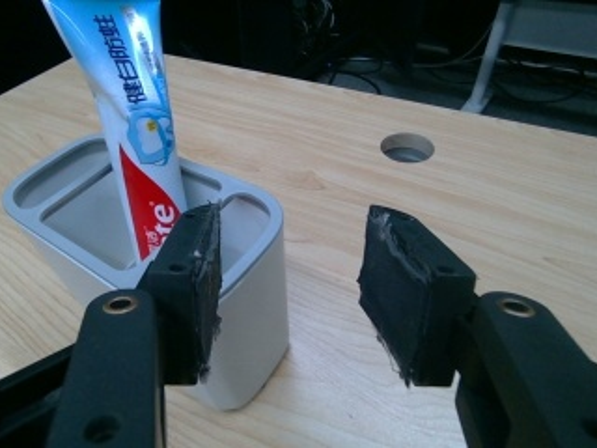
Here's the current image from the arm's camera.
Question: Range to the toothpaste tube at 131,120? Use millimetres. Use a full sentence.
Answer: The camera sees the toothpaste tube at 131,120 at a depth of 179mm.

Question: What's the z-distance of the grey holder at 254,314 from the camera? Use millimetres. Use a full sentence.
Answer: The grey holder at 254,314 has a depth from the camera of 187mm.

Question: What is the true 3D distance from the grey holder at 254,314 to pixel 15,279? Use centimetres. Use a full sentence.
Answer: A straight line from the grey holder at 254,314 to pixel 15,279 would be 23.7cm long.

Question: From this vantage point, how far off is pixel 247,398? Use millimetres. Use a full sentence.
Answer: From the lens, pixel 247,398 is about 226mm away.

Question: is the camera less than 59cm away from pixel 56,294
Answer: yes

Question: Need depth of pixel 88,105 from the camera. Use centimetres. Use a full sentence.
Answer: In camera coordinates, pixel 88,105 has a depth of 49.7cm.

